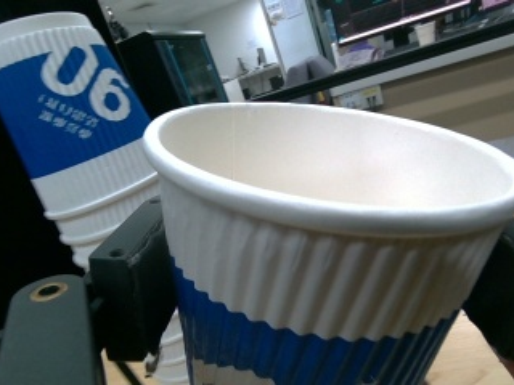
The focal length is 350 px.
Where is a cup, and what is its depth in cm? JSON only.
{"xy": [314, 313], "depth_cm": 5.4}
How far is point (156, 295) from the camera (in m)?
0.074
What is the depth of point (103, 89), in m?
0.179
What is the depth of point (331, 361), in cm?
5.8
